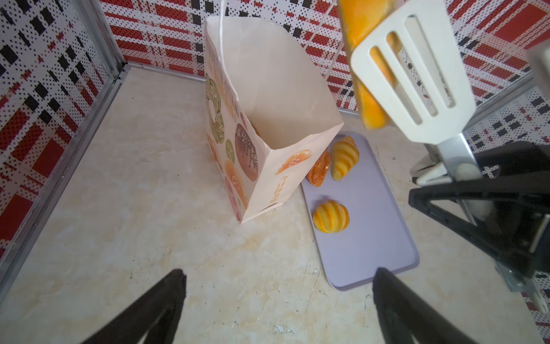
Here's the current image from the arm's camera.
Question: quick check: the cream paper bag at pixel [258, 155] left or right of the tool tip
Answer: left

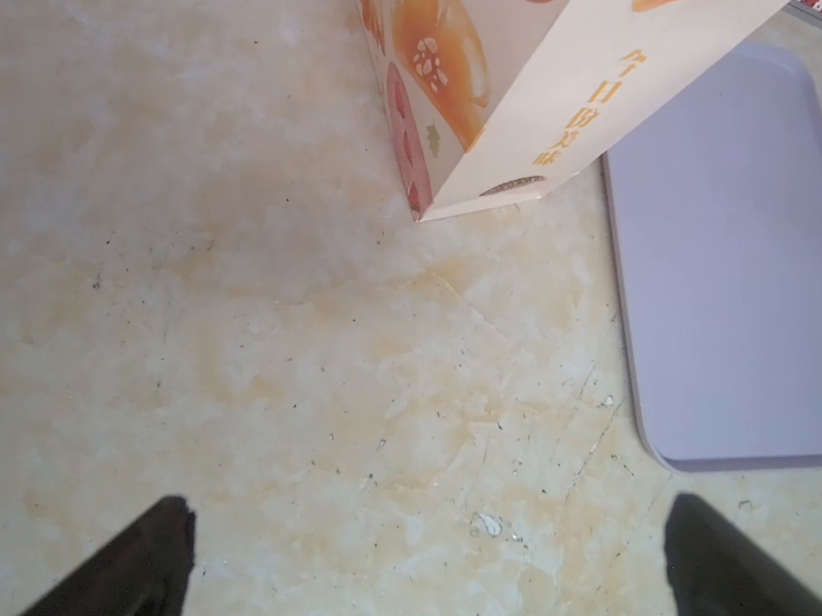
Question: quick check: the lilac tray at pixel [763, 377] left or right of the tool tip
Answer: right

